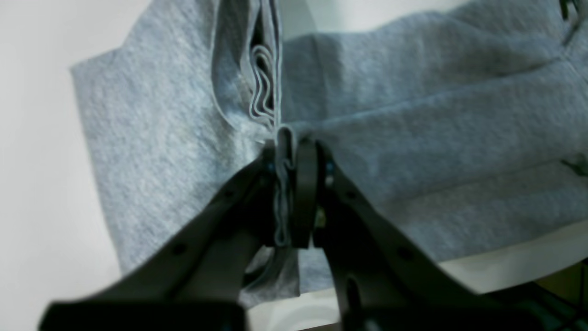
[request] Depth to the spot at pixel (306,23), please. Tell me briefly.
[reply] Roughly 15.8 centimetres from the viewpoint.
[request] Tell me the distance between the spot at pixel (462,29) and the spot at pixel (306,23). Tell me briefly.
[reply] Looks like 9.5 centimetres.
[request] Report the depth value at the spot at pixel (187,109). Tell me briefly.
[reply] Maybe 16.6 centimetres.
